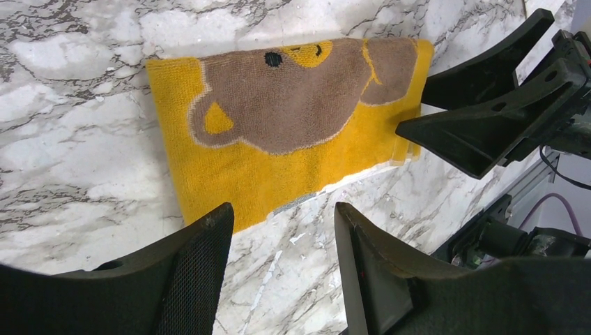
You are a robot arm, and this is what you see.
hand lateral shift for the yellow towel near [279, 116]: 0.5 cm to the left.
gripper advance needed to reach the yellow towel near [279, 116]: 8.4 cm.
